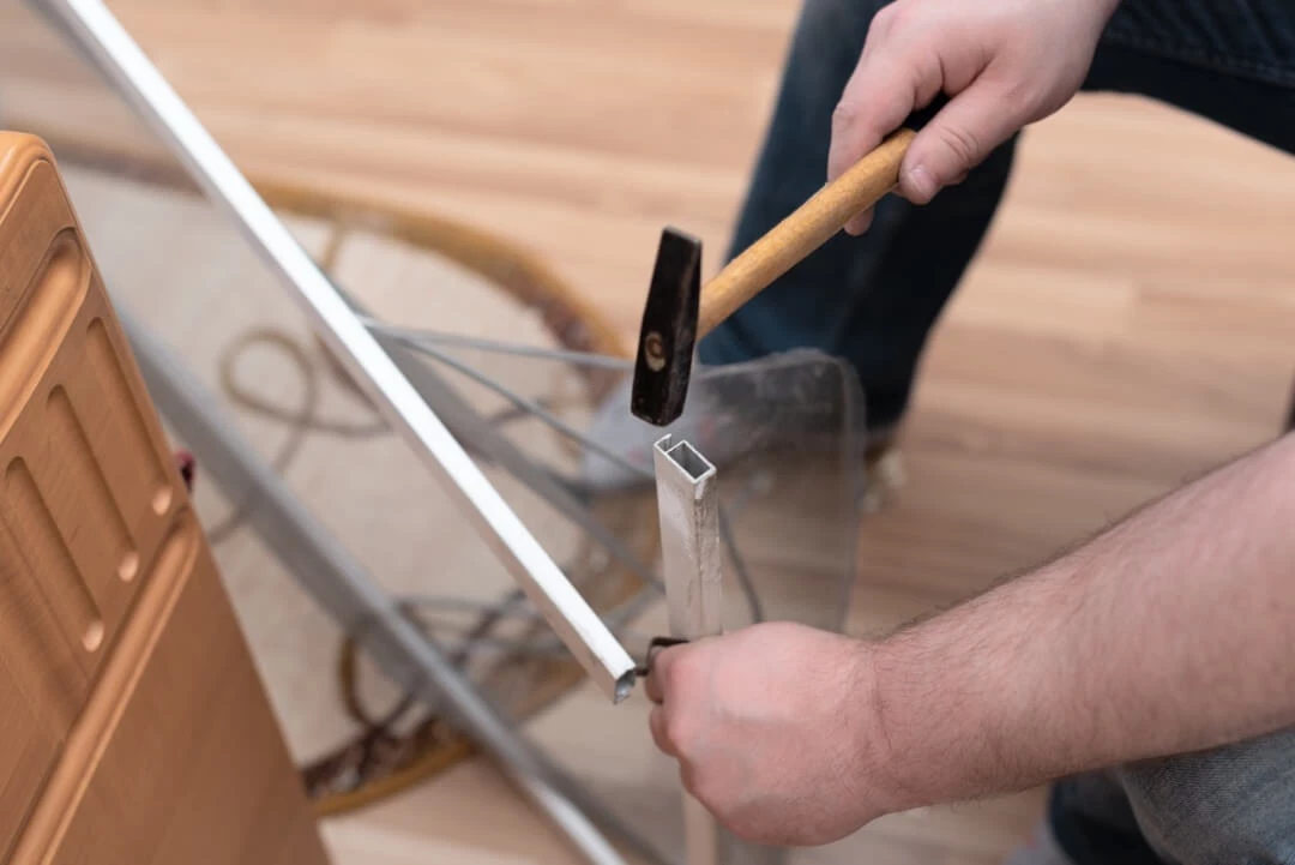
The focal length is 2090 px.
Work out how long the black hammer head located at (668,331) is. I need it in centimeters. 9.6 cm
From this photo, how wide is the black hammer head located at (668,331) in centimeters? 2.6 cm
